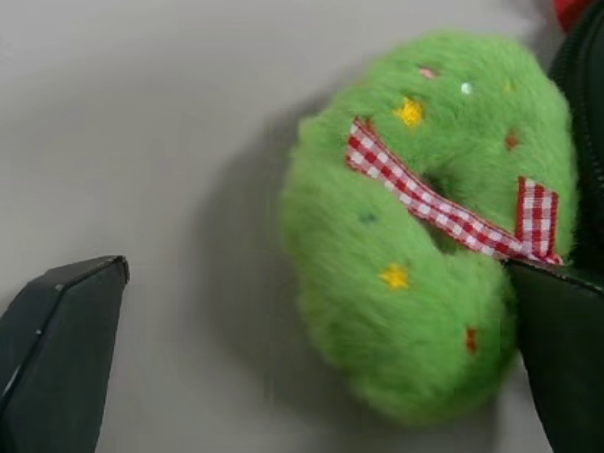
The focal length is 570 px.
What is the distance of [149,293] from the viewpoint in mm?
105

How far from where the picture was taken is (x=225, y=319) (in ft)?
0.349

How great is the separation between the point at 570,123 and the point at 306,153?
0.059 meters

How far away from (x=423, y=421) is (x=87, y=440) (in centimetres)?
5.2

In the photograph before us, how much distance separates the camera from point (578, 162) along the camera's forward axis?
11.7 centimetres

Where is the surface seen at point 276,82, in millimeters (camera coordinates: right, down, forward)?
(-6, -32, 127)

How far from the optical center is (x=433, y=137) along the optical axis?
0.107 metres

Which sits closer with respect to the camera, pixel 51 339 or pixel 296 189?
pixel 51 339

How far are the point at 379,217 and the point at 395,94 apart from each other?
2.4cm

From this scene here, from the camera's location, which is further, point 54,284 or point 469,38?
point 469,38

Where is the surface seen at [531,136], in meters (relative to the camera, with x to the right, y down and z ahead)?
(0.044, -0.017, 0.111)

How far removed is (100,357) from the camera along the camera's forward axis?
8.3 centimetres

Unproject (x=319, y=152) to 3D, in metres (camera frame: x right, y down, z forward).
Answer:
(0.003, -0.012, 0.095)

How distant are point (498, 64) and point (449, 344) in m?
0.056

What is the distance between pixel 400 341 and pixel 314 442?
26 millimetres

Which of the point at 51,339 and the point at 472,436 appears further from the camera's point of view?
the point at 472,436

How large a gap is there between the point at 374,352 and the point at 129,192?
0.057 meters

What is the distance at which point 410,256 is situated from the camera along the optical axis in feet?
0.303

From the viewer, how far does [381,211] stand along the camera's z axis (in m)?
0.093

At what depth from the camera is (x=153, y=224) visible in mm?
110

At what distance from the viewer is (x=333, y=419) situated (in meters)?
0.102
